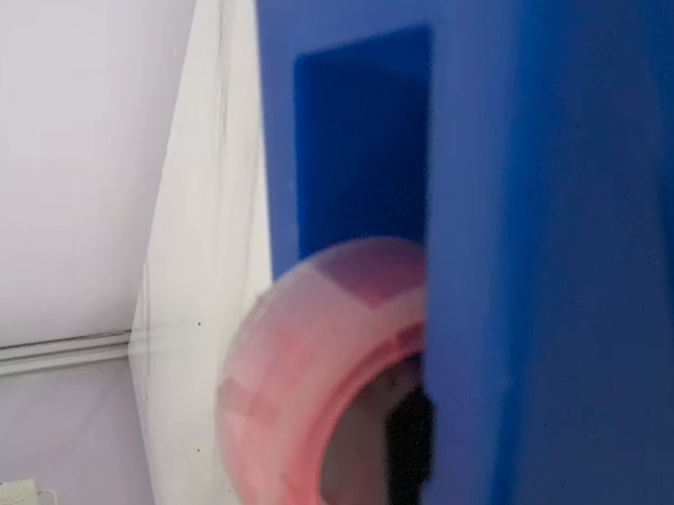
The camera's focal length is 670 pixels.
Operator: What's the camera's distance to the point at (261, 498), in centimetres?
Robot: I'd say 6.9 cm.
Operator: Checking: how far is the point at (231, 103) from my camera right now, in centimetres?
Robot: Looks like 32.7 cm.
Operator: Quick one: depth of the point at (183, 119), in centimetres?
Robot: 42.4 cm.
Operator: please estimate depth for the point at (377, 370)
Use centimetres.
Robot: The point at (377, 370) sits about 6.6 cm away.
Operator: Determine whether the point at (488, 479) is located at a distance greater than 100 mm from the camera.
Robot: no
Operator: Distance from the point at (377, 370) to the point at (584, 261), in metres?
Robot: approx 0.023 m
